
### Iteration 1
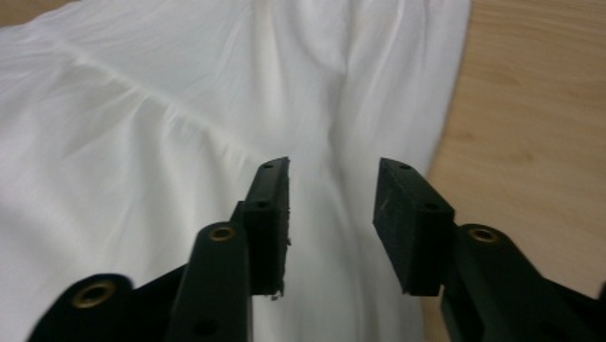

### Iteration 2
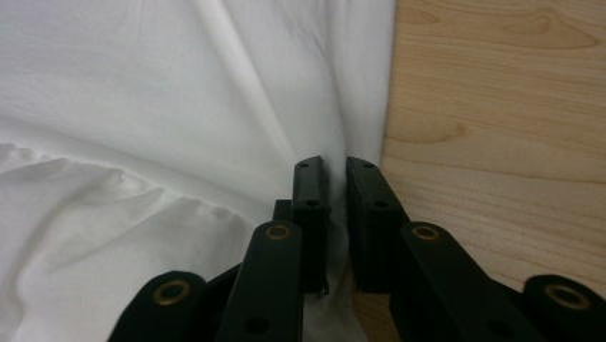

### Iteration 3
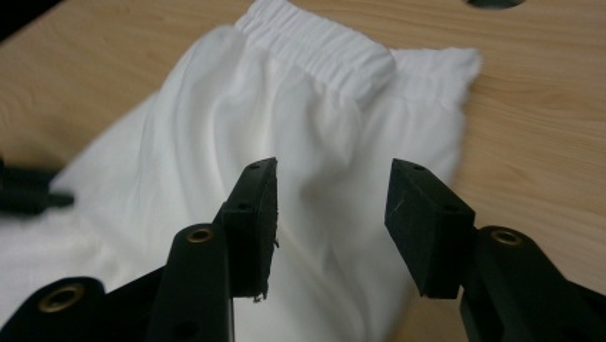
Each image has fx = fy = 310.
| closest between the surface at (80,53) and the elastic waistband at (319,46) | The elastic waistband at (319,46). |
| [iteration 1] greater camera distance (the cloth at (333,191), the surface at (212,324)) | The cloth at (333,191). |
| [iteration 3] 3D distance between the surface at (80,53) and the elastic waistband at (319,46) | 29.2 centimetres. |
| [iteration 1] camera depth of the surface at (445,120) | 20.2 centimetres. |
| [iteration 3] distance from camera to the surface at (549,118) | 17.9 centimetres. |
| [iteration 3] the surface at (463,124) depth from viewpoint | 18.9 centimetres. |
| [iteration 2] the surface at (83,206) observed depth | 9.6 centimetres. |
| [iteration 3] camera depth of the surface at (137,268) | 18.6 centimetres. |
